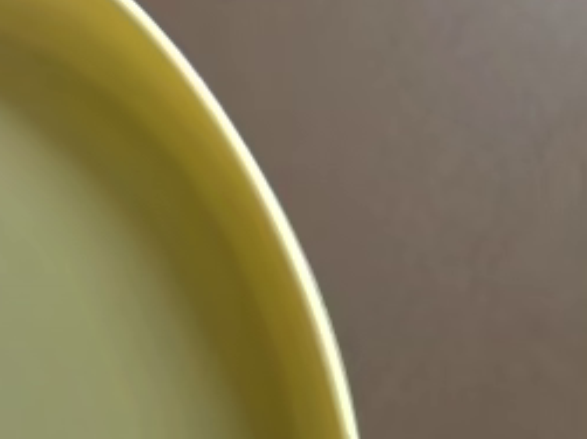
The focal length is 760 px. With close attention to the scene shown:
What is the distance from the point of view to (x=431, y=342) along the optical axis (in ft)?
1.714

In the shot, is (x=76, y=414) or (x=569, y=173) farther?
(x=569, y=173)

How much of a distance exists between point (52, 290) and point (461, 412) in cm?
43.7

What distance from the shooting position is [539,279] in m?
0.516

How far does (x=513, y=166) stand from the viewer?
1.682ft

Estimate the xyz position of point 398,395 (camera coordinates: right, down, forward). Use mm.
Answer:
(75, 124, 526)

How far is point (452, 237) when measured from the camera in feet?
1.698

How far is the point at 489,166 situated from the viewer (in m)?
0.514

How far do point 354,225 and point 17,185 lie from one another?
39.4 cm

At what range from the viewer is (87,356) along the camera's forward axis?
0.441ft

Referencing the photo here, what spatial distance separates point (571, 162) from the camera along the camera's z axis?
51.0cm

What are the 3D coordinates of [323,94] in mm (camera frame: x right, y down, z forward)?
(22, -85, 518)

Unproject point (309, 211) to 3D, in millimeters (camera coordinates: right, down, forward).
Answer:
(13, -5, 522)

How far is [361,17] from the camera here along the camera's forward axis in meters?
0.514

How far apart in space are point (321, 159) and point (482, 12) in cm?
14.9

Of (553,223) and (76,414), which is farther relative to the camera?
(553,223)

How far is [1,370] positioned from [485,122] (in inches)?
16.75

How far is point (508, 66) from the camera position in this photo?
0.509 m

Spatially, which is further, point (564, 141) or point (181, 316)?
point (564, 141)

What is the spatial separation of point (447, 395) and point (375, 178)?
0.527 ft

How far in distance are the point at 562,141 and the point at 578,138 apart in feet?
0.038
